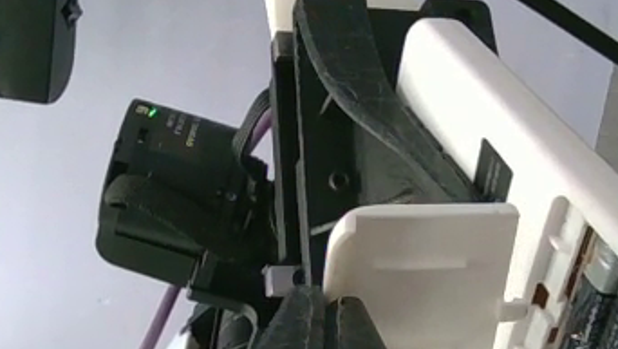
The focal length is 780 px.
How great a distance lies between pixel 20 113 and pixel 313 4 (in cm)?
53.0

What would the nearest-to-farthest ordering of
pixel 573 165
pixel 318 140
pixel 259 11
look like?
1. pixel 573 165
2. pixel 318 140
3. pixel 259 11

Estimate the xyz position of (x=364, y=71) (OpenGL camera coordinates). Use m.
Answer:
(0.017, 0.030, -0.232)

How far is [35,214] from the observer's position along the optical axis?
28.54 inches

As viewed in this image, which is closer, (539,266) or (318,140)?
(539,266)

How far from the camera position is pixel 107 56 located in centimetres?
71.0

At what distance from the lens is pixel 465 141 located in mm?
186

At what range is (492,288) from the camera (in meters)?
0.144

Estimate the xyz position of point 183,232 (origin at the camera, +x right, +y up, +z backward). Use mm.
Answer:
(-53, -25, -334)

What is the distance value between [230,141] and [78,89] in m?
0.418

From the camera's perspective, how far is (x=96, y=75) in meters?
0.711

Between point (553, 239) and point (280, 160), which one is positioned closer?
point (553, 239)

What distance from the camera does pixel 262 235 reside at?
339 mm

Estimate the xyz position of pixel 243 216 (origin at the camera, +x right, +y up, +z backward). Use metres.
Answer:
(-0.028, -0.018, -0.336)

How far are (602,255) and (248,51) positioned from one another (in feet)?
1.976

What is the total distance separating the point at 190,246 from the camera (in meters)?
0.342

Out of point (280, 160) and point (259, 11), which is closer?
point (280, 160)

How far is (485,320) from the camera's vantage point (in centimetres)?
14.8

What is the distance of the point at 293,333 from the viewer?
0.383 ft

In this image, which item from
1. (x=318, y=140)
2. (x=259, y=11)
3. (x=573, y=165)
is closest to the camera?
(x=573, y=165)

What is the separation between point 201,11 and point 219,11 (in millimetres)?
16
